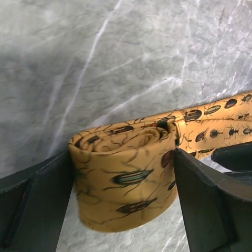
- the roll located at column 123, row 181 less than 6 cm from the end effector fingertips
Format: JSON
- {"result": true}
